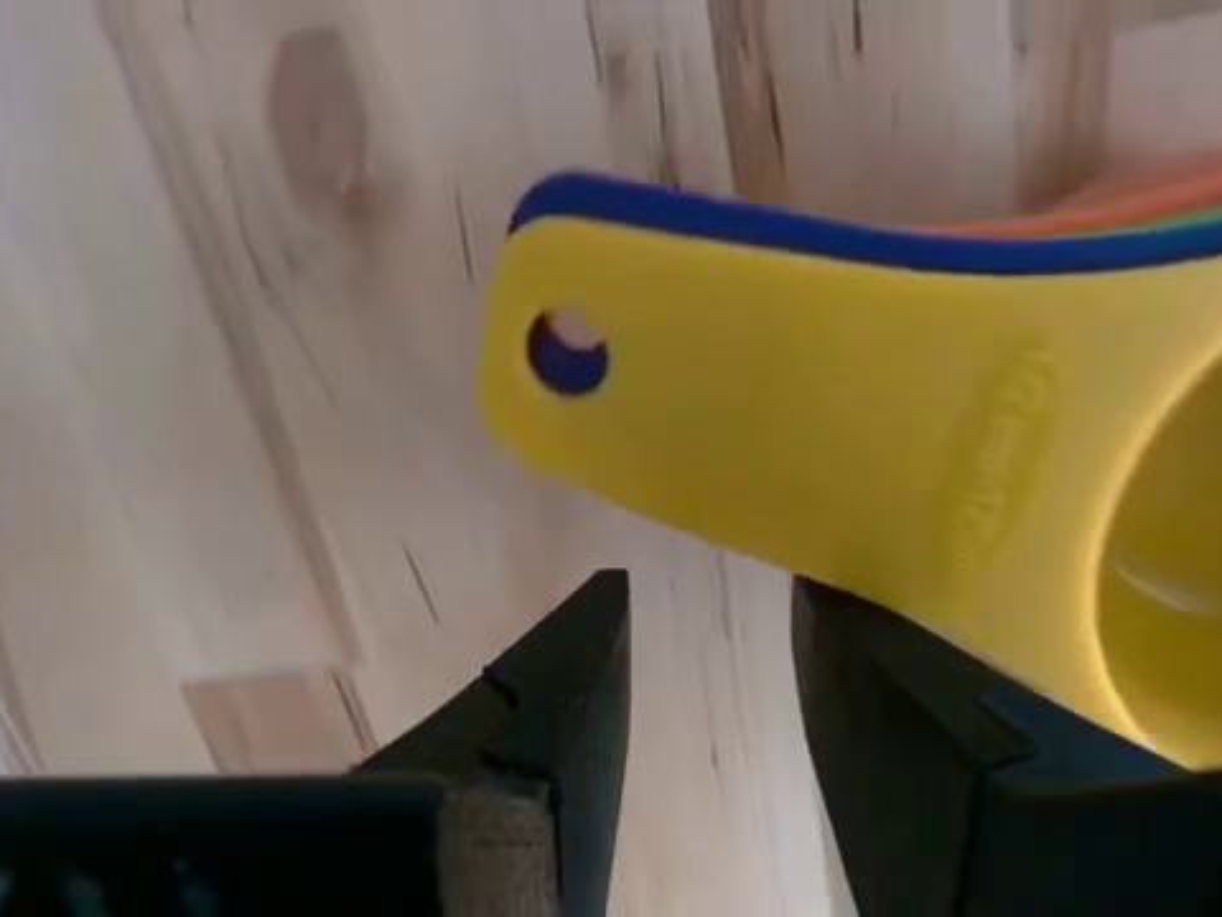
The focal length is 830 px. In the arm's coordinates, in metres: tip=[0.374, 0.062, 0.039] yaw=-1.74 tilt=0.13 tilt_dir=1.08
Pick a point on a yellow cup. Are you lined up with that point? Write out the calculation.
Yellow cup: at (1103, 462)
Going straight down, the gripper lands at: (729, 483)
Error right in the image: about 0.036 m
Error up in the image: about 0.027 m
Image right, in the arm's axes = (cos(yaw), sin(yaw)) = (cos(-1.74), sin(-1.74)) = (-0.168, -0.986)
Image up, in the arm's axes = (-sin(yaw), cos(yaw)) = (0.986, -0.168)
Move = error right * image right + error up * image up = 0.036 * (-0.168, -0.986) + 0.027 * (0.986, -0.168) = (0.021, -0.040) m
Target = tip + move = (0.374, 0.062) + (0.021, -0.040) = (0.395, 0.022) m
Distance to move = sqrt(0.021^2 + (-0.040)^2) = 0.045 m
Lined up (within 0.02 m)? 0.045 >= 0.02, so no
